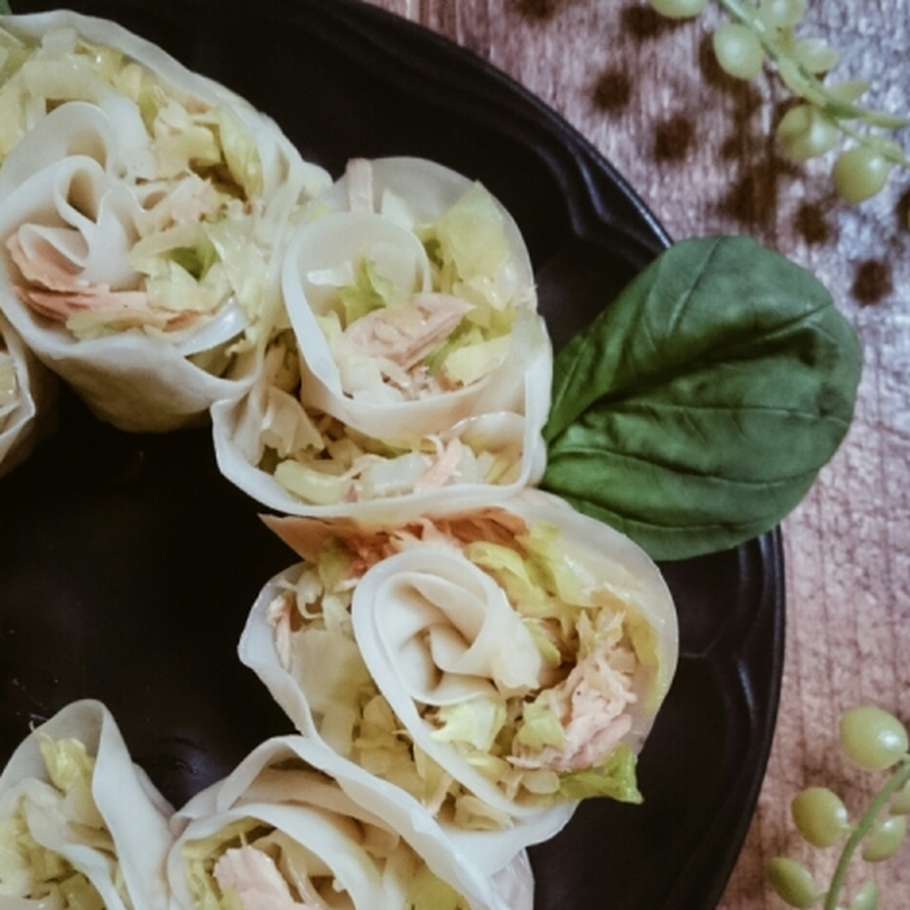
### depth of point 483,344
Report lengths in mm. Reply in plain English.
Looks like 275 millimeters.

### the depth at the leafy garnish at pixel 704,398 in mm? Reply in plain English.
279 millimeters or so.

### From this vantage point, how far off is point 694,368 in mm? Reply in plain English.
It's roughly 279 millimeters from the lens.

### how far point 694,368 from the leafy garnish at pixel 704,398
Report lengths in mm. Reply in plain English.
Best guess: 5 millimeters.

